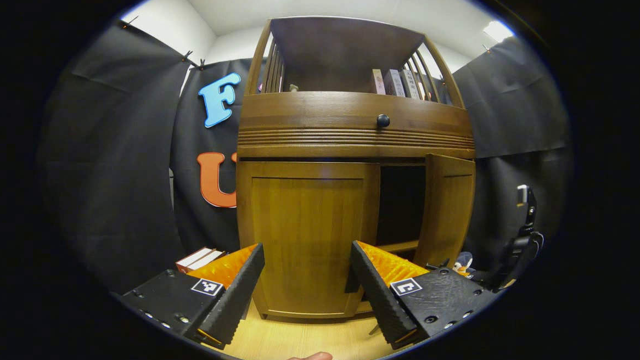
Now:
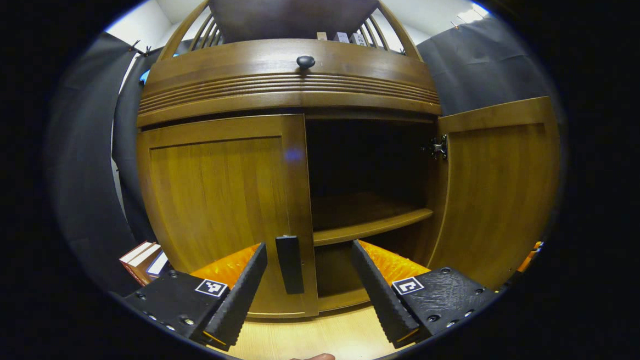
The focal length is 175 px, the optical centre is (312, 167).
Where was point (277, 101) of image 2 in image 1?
[361, 152]
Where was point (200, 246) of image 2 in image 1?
[282, 256]
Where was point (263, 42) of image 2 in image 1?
[343, 95]
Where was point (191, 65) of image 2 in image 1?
[285, 108]
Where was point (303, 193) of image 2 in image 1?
[372, 220]
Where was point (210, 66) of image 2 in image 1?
[304, 114]
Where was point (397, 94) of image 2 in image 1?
[444, 145]
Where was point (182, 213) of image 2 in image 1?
[274, 230]
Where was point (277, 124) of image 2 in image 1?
[361, 170]
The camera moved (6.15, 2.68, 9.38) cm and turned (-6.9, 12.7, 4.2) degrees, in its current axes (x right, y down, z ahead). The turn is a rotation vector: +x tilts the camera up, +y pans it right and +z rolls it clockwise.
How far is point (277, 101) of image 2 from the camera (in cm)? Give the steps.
Match in image 1: (361, 152)
Lens distortion: too large to triangulate
Estimated depth ≈ 20.9 cm
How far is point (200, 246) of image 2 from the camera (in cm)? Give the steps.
Match in image 1: (282, 256)
Lens distortion: too large to triangulate
Estimated depth ≈ 20.5 cm
